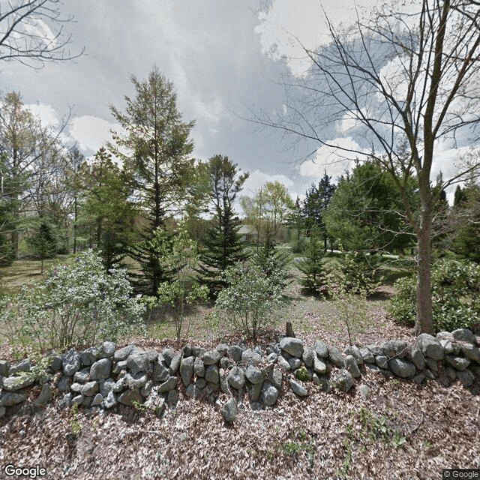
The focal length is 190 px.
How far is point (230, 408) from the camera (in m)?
2.512
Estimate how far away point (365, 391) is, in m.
2.760
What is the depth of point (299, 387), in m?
2.750
